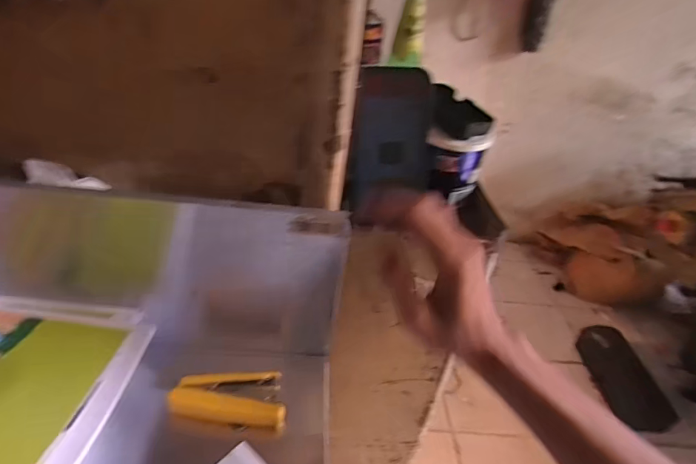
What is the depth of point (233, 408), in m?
0.379
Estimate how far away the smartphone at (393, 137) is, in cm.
46.1
